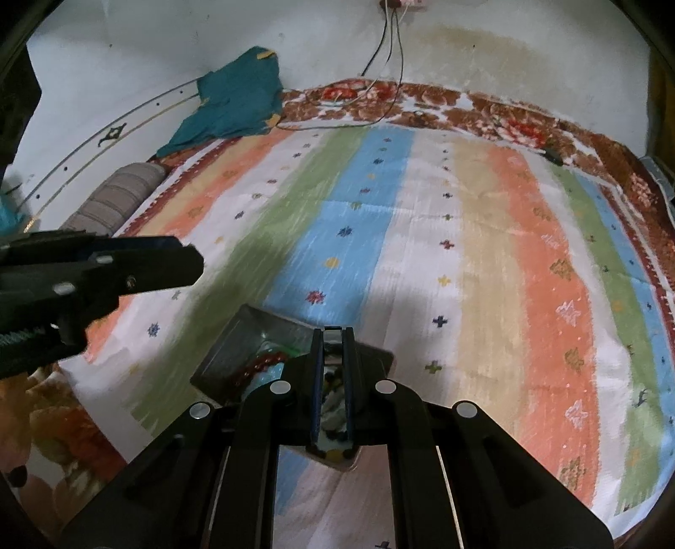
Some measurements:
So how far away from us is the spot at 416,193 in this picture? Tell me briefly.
0.401 metres from the camera.
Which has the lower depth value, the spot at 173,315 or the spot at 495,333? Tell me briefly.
Closer: the spot at 495,333
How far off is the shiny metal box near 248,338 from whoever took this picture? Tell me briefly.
Roughly 0.227 metres.
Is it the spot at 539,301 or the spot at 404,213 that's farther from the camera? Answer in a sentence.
The spot at 404,213 is more distant.
